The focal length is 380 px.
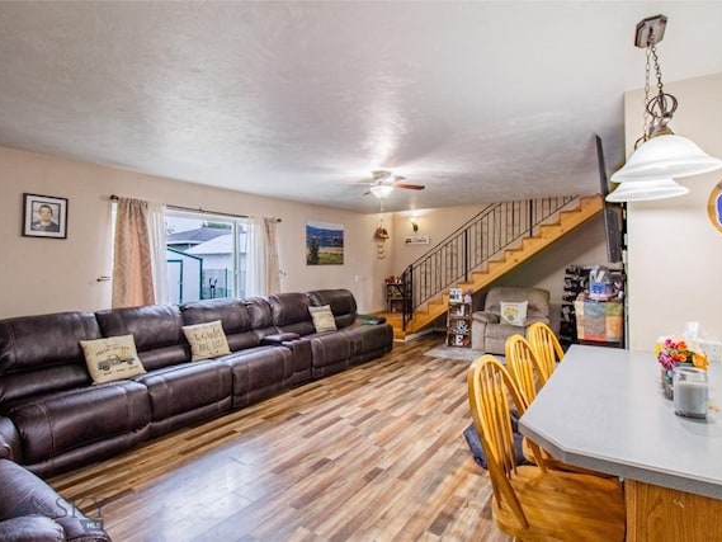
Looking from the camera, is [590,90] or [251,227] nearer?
[590,90]

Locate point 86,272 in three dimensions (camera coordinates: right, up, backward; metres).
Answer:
(-2.73, -0.01, -3.76)

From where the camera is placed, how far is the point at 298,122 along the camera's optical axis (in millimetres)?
2685

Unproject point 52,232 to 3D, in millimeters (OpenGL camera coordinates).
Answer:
(-2871, 354, -3514)

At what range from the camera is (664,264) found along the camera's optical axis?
85.0 inches

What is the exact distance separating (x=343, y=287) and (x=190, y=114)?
5004 millimetres

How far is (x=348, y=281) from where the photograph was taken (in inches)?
292

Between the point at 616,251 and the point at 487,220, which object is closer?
the point at 616,251

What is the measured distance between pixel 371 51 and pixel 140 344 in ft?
10.7

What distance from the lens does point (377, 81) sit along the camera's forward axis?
2102 millimetres

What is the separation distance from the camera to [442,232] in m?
8.08

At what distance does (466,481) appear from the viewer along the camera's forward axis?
8.11ft

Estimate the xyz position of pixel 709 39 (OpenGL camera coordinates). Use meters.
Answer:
(1.60, 1.06, -1.73)

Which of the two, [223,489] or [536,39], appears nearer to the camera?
[536,39]

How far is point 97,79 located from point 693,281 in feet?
11.3

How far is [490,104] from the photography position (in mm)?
2421

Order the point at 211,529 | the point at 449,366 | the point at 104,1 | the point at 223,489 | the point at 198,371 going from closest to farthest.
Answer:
the point at 104,1, the point at 211,529, the point at 223,489, the point at 198,371, the point at 449,366

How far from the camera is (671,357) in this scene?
58.1 inches

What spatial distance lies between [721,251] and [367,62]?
2.12 m

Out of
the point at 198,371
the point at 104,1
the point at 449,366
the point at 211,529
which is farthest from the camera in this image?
the point at 449,366

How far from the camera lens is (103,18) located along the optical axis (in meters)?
1.54

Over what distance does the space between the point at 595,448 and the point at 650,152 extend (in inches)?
45.4

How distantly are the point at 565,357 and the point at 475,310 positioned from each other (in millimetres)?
5801
